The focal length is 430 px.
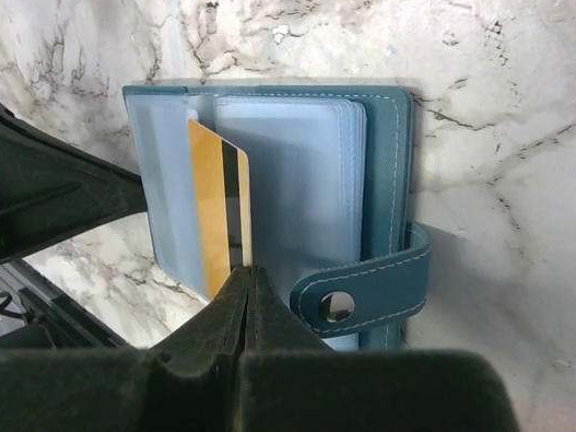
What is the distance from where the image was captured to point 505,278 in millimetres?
124

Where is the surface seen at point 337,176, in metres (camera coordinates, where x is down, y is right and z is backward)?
(-0.012, 0.016, -0.138)

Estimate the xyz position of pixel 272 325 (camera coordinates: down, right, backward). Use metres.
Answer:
(0.023, -0.003, -0.091)

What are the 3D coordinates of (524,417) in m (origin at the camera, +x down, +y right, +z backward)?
(0.061, 0.072, -0.132)

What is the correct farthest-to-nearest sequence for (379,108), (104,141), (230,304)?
(104,141) → (379,108) → (230,304)

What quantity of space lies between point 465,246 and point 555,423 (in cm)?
5.7

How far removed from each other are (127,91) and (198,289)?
109mm

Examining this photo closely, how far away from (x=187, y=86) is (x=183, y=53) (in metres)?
0.015

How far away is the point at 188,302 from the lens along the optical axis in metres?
0.251

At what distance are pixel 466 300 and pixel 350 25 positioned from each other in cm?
9.2

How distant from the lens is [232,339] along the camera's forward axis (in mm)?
83

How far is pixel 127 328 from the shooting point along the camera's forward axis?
32.9cm

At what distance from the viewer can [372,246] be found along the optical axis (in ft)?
0.468

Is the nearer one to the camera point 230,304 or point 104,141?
point 230,304

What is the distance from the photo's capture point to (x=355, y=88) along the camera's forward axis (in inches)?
5.36

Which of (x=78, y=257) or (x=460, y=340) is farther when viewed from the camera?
(x=78, y=257)

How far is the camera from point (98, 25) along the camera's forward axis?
22.9 centimetres

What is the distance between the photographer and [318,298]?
114 mm

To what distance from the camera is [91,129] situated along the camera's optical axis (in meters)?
0.270

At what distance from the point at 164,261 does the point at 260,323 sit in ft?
0.489

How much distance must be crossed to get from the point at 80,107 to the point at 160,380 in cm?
27.8

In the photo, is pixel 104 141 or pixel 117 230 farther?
pixel 117 230

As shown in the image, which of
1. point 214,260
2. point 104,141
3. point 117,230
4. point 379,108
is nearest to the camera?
point 379,108
